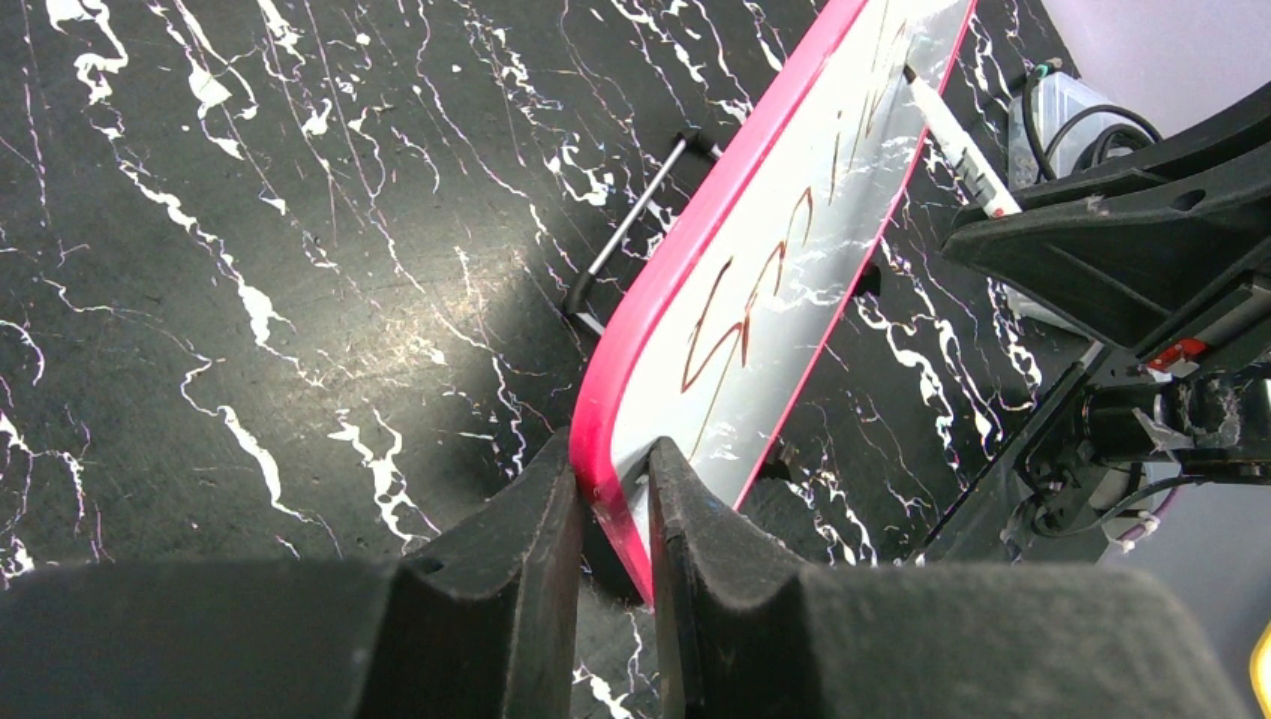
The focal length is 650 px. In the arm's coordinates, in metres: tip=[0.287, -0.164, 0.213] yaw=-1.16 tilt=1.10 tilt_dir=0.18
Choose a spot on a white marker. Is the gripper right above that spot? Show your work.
White marker: at (959, 149)
Where the gripper would land: (456, 464)
Gap right in the image ~ 0.147 m
Gap up in the image ~ 0.115 m
Image right, in the arm's axes = (cos(yaw), sin(yaw)) = (cos(-1.16), sin(-1.16)) = (0.399, -0.917)
Image up, in the arm's axes = (-sin(yaw), cos(yaw)) = (0.917, 0.399)
Move = gap right * image right + gap up * image up = 0.147 * (0.399, -0.917) + 0.115 * (0.917, 0.399) = (0.164, -0.089) m
Goal = tip + move = (0.287, -0.164) + (0.164, -0.089) = (0.451, -0.253) m
Distance to move = sqrt(0.164**2 + (-0.089)**2) = 0.187 m
Lined up (within 0.02 m)? 0.187 >= 0.02, so no
